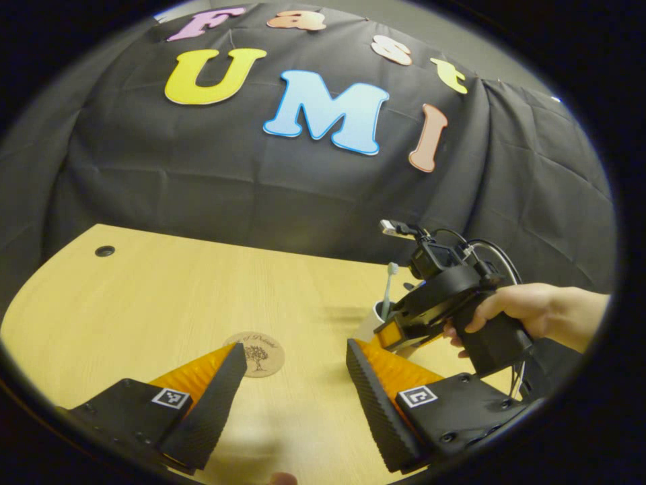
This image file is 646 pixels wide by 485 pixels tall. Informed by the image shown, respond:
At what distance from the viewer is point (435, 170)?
31.09 inches

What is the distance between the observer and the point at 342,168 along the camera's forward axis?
71.1 cm

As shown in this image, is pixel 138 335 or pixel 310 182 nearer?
pixel 138 335

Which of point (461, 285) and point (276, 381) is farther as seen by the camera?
point (276, 381)

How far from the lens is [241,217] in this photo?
0.689 m

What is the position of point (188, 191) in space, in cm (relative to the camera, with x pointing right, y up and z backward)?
(-44.0, 20.0, -60.0)

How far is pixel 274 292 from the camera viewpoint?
1.554ft

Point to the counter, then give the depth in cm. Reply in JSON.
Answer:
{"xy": [149, 303], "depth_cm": 28.8}

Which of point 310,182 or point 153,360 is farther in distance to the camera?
point 310,182

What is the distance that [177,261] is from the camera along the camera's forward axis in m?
0.447

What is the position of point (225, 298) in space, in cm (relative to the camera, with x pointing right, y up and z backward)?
(-19.7, -12.9, -39.6)

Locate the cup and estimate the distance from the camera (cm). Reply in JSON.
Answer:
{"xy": [372, 322], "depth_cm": 31.1}

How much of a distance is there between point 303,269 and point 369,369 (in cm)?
52.5

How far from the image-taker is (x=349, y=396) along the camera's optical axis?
0.839ft

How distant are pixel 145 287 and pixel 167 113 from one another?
2.119ft

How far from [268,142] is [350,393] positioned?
763mm

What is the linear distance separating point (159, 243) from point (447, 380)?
67.9 cm

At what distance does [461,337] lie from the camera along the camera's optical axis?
18.6cm

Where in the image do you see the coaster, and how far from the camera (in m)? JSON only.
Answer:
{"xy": [256, 353], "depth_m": 0.288}

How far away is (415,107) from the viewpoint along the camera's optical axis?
660 millimetres
